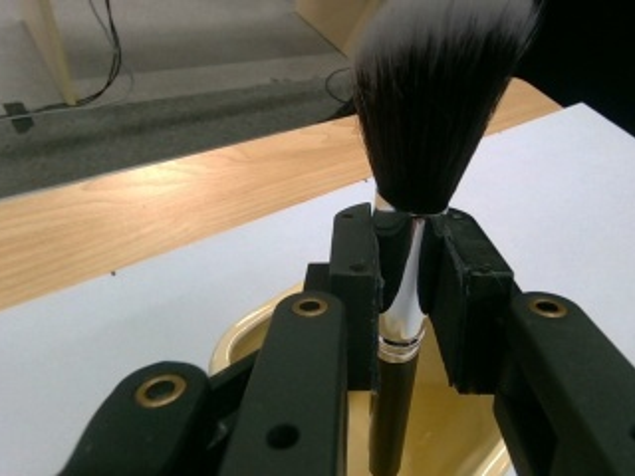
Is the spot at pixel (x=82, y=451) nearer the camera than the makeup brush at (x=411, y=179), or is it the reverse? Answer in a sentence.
The spot at pixel (x=82, y=451) is nearer the lens.
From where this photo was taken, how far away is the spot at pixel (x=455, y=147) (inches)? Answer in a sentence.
That's 3.1 inches.
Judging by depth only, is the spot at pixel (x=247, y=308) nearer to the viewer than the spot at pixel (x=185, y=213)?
yes
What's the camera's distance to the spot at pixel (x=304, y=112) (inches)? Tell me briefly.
Looks like 65.2 inches.
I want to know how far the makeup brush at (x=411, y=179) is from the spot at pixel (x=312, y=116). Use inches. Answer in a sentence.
That's roughly 64.3 inches.
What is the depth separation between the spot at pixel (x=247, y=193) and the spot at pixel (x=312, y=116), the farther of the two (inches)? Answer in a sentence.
My estimate is 51.1 inches.
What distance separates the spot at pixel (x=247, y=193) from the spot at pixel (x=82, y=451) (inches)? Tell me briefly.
12.2 inches or so.
